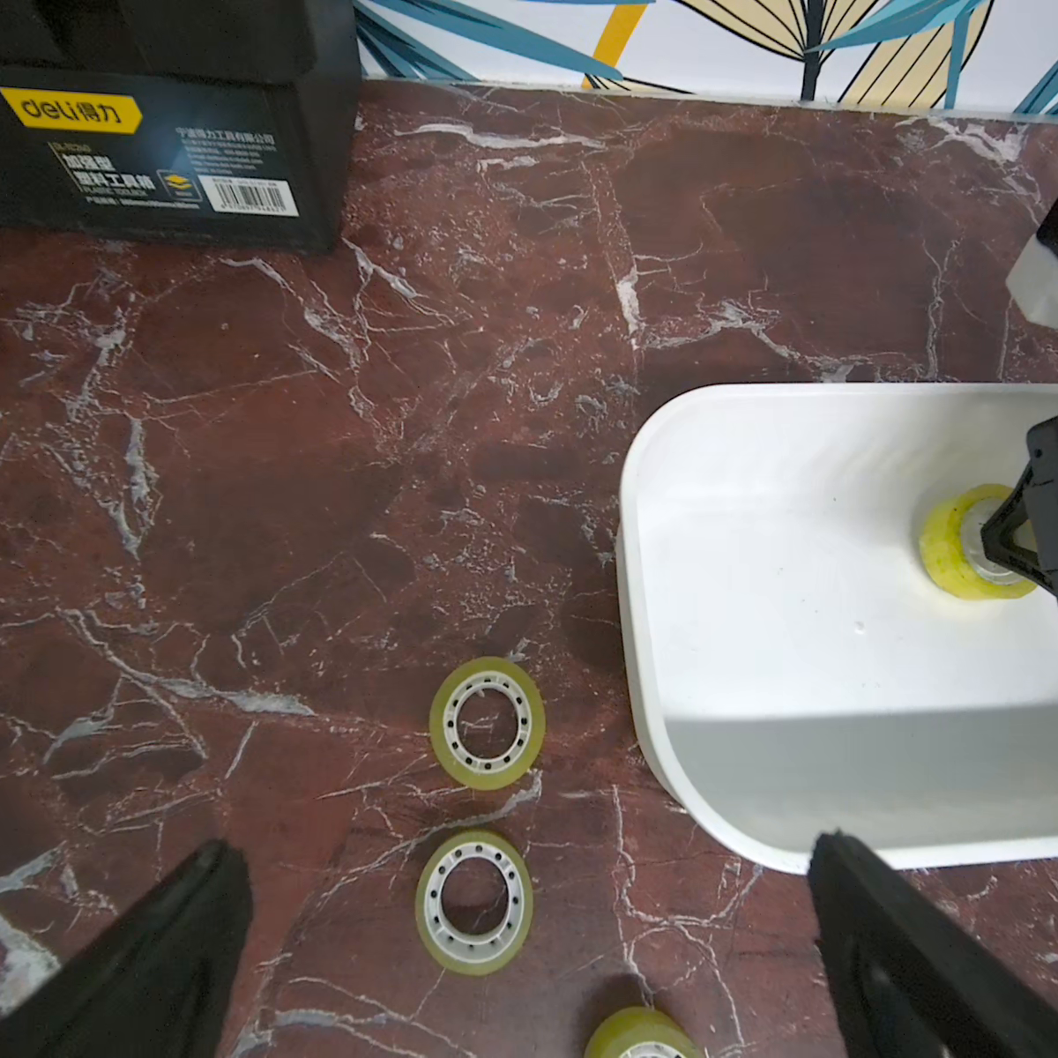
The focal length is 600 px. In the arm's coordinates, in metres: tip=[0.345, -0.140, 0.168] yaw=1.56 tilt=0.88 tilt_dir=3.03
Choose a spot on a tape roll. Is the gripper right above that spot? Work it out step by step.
Tape roll: pixel (490, 674)
Going straight down, the gripper lands at: (482, 823)
Offset right in the image ≈ 0.000 m
Offset up in the image ≈ 0.052 m
Image right, in the arm's axes = (cos(yaw), sin(yaw)) = (cos(1.56), sin(1.56)) = (0.011, 1.000)
Image up, in the arm's axes = (-sin(yaw), cos(yaw)) = (-1.000, 0.011)
Move = offset right * image right + offset up * image up = 0.000 * (0.011, 1.000) + 0.052 * (-1.000, 0.011) = (-0.052, 0.001) m
New position = tip + move = (0.345, -0.140) + (-0.052, 0.001) = (0.293, -0.139) m
Length of the move = sqrt((-0.052)^2 + 0.001^2) = 0.052 m
Lined up (within 0.02 m)? 0.052 >= 0.02, so no
